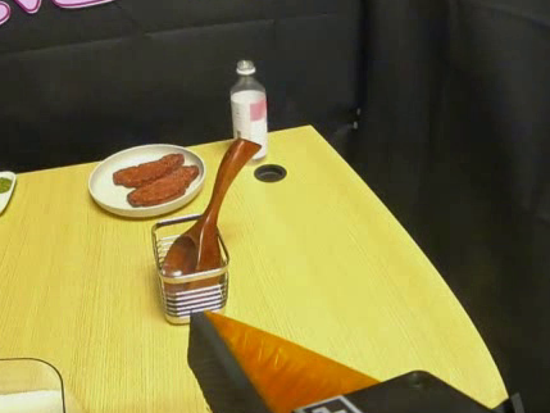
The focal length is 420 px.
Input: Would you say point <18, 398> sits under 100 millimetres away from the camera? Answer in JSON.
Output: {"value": false}
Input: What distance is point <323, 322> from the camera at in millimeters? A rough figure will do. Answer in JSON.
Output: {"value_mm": 475}
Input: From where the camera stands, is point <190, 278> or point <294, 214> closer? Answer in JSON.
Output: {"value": "point <190, 278>"}
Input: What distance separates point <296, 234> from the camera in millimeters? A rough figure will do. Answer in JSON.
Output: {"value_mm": 604}
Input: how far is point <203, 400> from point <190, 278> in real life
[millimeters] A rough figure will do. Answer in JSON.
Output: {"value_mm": 152}
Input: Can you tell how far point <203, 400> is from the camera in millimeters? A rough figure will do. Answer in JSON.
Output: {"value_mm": 381}
